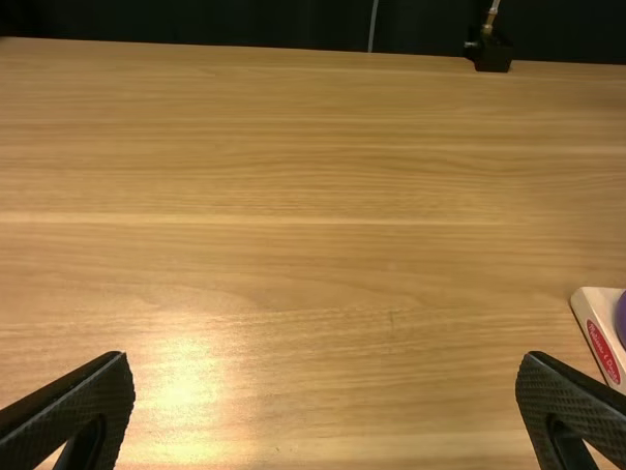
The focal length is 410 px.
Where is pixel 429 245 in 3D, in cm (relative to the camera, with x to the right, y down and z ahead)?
(8.6, 0.8, 29.7)

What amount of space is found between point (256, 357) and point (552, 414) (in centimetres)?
17.8

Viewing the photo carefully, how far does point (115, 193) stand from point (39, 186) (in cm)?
6.2

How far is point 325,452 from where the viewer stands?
192 millimetres

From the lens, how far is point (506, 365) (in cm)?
22.9

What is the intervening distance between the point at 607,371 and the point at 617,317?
31mm

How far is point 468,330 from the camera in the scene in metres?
0.246

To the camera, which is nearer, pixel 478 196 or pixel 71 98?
pixel 478 196

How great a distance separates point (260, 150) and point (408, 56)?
0.317 m

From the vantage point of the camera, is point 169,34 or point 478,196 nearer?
point 478,196

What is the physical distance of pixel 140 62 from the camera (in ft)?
1.656

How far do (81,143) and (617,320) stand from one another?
17.03 inches

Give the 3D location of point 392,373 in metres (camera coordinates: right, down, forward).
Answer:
(0.044, 0.077, 0.223)

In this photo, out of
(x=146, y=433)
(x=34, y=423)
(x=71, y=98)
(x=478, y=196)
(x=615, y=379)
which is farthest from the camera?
(x=71, y=98)

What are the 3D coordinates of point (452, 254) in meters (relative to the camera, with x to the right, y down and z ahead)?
(0.101, 0.014, 0.292)

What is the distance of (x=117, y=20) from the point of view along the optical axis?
0.559 meters

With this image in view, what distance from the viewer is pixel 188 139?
0.385 metres

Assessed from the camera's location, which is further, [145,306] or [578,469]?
[145,306]

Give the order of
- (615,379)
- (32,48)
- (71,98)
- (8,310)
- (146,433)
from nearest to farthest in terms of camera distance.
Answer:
(146,433), (615,379), (8,310), (71,98), (32,48)

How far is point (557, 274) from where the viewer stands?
282 mm

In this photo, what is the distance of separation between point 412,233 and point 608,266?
14.5 cm

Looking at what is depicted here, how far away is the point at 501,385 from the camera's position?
0.723ft

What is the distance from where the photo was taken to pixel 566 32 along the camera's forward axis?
0.573 metres
